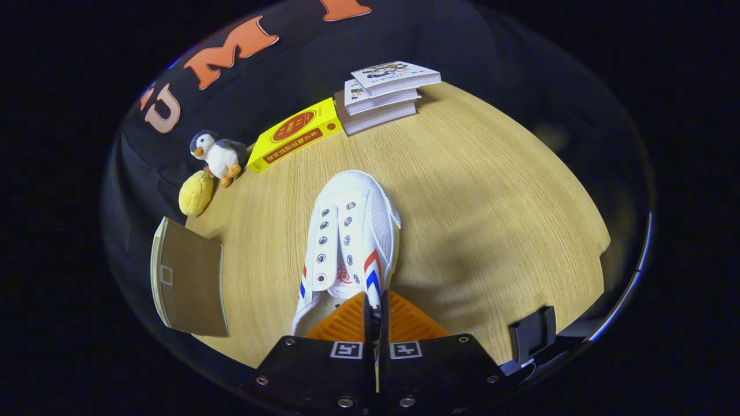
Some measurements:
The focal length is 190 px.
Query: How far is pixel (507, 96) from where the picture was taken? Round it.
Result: 45 centimeters
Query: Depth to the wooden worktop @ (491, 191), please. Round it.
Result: 21 centimeters
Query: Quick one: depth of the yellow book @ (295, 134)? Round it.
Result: 38 centimeters
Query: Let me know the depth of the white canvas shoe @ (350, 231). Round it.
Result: 16 centimeters
